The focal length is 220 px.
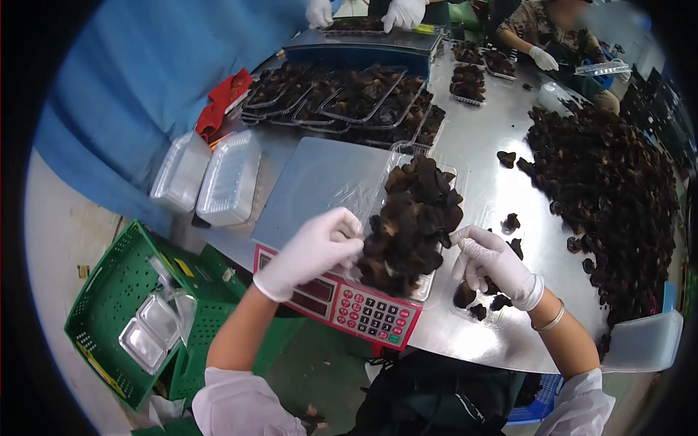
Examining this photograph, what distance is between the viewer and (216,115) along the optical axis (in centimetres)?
62.3

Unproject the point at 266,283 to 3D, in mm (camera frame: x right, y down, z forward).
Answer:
(-109, 69, 224)

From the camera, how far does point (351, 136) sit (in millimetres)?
493

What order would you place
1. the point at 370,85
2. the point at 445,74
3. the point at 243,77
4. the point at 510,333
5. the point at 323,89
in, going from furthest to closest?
the point at 243,77
the point at 445,74
the point at 323,89
the point at 370,85
the point at 510,333

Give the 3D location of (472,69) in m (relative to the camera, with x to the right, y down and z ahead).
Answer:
(0.360, -0.512, 0.556)

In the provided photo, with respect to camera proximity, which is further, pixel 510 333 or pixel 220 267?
pixel 220 267

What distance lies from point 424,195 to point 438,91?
0.483m

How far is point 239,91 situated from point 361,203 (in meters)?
0.788

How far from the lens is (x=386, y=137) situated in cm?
45.6

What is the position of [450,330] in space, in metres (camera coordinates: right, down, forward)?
(0.153, 0.194, 0.344)

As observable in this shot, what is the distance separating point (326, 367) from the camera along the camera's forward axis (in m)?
1.053

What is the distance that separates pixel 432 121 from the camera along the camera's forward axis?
0.481 m

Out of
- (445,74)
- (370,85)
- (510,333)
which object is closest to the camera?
(510,333)

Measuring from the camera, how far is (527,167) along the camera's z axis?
0.434 metres

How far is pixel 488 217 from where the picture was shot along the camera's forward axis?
0.406m

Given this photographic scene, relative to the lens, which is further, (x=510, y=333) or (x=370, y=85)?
(x=370, y=85)

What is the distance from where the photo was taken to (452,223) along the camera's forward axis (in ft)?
0.937

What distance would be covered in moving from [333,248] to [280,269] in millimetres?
65

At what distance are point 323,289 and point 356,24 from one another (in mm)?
724

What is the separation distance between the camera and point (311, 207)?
34.4 centimetres

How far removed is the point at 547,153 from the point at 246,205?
0.774 metres

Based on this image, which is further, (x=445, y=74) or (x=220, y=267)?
(x=220, y=267)

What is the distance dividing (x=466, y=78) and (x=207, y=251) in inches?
50.72
